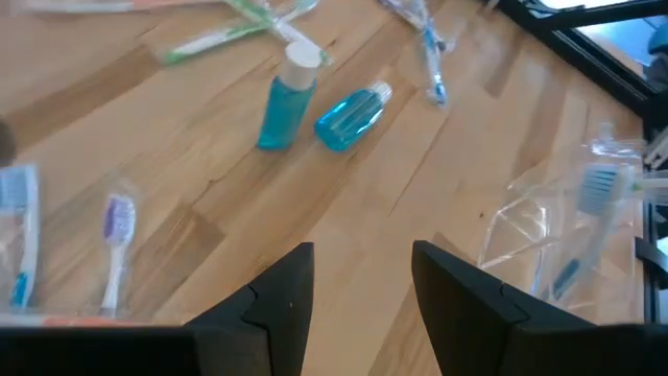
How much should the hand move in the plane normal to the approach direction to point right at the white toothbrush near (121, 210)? 14.6 cm left; 2.8 cm down
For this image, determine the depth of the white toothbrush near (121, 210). 21.2 cm
